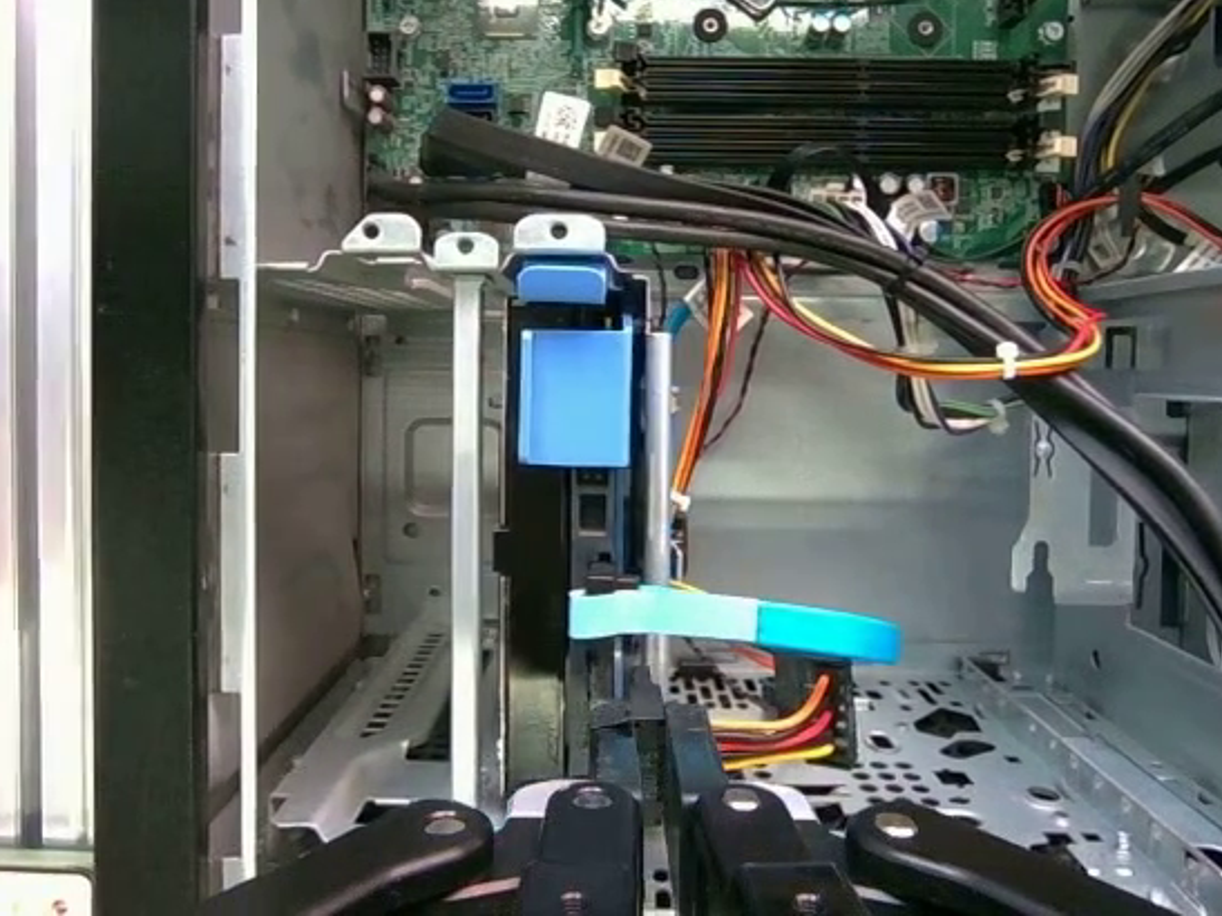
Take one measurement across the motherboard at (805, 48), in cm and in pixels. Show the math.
True size: about 24.3 cm
Edges: (368, 44), (1069, 51)
Apparent size = sqrt((1069 - 368)^2 + (51 - 44)^2) = 701 px
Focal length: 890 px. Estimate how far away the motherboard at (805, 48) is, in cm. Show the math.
Distance = focal length * true size / apparent size = 890 * 24.3 / 701 = 30.9 cm
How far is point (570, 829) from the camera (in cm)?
10.6
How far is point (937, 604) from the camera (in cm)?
32.6
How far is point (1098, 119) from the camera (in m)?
0.297
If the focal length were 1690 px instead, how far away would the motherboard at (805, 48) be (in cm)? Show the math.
Distance = focal length * true size / apparent size = 1690 * 24.3 / 701 = 58.6 cm
